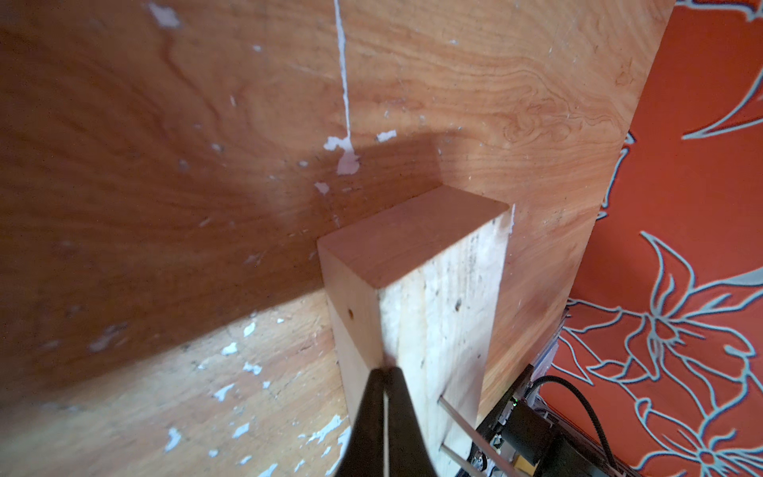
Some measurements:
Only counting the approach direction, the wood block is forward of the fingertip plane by 9 millimetres.
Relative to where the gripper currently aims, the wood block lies 8 millimetres right and 40 millimetres up.
